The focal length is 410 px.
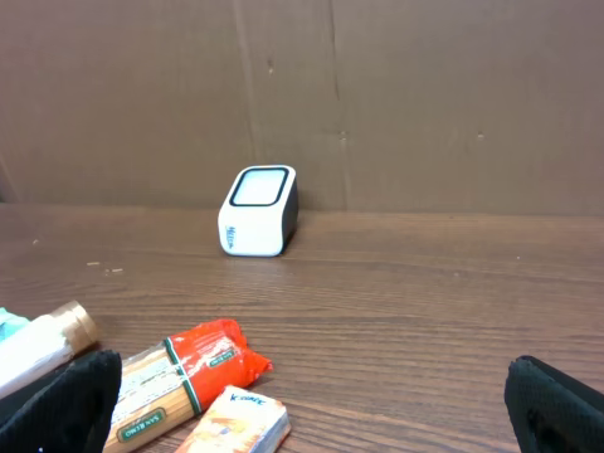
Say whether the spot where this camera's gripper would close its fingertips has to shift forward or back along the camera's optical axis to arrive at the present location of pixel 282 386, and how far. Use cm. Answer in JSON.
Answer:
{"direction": "forward", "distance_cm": 24.4}

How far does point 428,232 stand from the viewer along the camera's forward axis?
0.554 meters

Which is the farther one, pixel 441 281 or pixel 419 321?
pixel 441 281

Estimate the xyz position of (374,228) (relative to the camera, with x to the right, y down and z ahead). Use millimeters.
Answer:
(105, 2, 586)

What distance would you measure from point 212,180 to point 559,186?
0.544 m

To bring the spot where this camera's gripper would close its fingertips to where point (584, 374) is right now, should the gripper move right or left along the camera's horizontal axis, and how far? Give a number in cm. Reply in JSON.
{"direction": "right", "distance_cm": 21.8}

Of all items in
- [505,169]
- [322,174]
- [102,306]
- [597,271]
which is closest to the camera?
[597,271]

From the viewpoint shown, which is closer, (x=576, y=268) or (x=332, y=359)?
(x=332, y=359)

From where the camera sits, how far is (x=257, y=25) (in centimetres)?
58.5

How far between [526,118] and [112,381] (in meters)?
0.565

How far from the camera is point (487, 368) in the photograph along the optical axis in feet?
1.080

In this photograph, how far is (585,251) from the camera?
464 millimetres

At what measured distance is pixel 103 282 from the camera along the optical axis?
0.536 meters

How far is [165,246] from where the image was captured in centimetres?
61.5

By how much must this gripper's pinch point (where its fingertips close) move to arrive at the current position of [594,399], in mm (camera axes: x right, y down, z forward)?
(48, -5, -27)

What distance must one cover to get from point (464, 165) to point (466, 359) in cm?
31.5

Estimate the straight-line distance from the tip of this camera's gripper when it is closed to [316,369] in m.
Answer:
0.272

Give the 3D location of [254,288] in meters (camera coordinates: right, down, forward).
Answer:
(-0.055, 0.073, 0.480)

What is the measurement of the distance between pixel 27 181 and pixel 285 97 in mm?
666

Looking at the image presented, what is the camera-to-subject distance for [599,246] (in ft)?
1.547

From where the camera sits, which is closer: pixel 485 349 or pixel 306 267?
pixel 485 349

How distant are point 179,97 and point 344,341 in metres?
0.505

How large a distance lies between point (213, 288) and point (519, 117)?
1.456ft

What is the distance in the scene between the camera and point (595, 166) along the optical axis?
20.07 inches

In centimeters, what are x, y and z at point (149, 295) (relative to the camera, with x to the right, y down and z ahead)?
(-18.3, 8.2, 49.3)

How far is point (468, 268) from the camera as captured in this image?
18.19 inches

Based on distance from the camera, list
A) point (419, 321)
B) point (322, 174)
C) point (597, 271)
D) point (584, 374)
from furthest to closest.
point (322, 174), point (597, 271), point (419, 321), point (584, 374)
